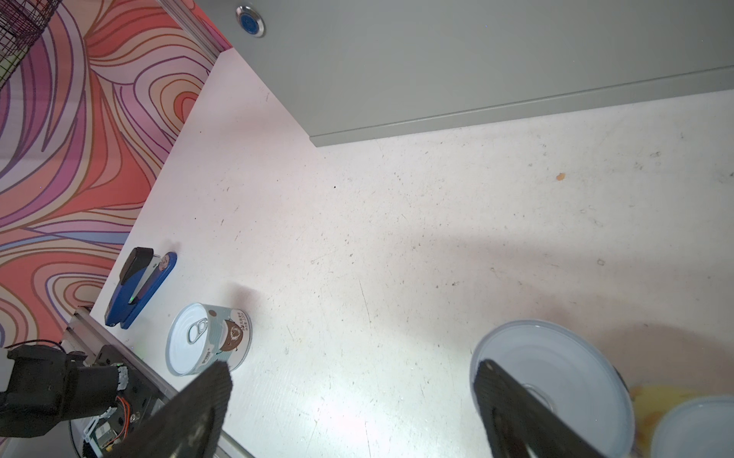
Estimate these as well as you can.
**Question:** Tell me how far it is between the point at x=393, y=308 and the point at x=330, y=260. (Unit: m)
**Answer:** Roughly 0.097 meters in a straight line.

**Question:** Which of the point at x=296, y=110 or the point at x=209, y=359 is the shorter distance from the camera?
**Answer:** I'd say the point at x=209, y=359.

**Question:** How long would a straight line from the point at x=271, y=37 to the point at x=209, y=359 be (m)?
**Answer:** Roughly 0.324 meters.

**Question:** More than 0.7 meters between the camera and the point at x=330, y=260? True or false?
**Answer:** False

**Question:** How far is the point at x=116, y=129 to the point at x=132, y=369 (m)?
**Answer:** Best guess: 0.529 meters.

